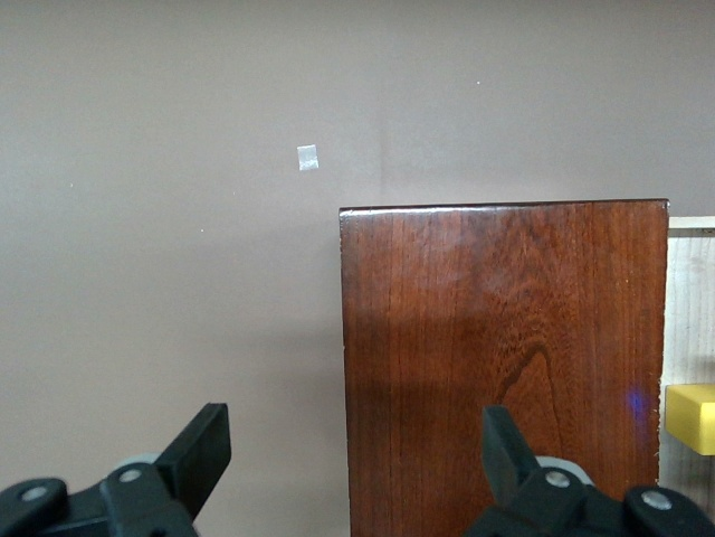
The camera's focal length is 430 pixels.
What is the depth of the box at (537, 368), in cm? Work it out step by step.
Real span ~ 25.3 cm
Edges: (345, 373), (661, 365)
Span in the image = sqrt((661 - 345)**2 + (373 - 365)**2) = 316 px
Depth = focal length * real span / span in the image = 430 * 25.3 / 316 = 34.4 cm
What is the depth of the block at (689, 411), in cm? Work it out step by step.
Real span ~ 6.0 cm
Edges: (689, 384), (689, 448)
Span in the image = 448 - 384 = 64 px
Depth = focal length * real span / span in the image = 430 * 6.0 / 64 = 40.3 cm
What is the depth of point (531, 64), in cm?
52.4
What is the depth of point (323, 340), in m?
0.57
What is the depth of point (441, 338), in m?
0.35
